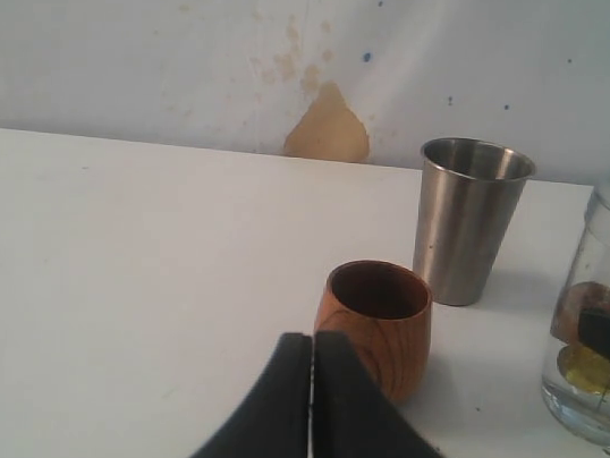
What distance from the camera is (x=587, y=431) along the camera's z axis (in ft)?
1.191

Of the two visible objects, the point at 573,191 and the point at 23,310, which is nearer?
the point at 23,310

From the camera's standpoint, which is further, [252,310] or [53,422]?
[252,310]

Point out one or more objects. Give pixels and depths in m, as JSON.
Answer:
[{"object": "wooden cup", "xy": [376, 327], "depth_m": 0.320}]

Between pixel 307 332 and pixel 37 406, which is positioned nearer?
pixel 37 406

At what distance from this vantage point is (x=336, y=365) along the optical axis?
3.89 inches

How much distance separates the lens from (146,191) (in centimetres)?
61.9

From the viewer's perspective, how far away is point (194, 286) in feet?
1.543

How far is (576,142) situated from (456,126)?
163 millimetres

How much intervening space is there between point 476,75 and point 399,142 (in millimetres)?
127

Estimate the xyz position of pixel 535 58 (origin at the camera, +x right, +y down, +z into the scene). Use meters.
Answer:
(0.285, -0.211, 0.692)

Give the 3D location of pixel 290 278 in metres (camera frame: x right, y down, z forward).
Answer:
(-0.013, 0.044, 0.494)

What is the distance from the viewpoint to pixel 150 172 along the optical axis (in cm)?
66.2

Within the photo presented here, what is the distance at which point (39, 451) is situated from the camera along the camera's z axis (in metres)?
0.318

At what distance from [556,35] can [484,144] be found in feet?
1.036

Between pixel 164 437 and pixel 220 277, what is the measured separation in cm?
17.1

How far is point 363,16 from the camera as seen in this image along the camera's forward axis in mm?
670

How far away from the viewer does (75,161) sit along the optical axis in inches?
26.28
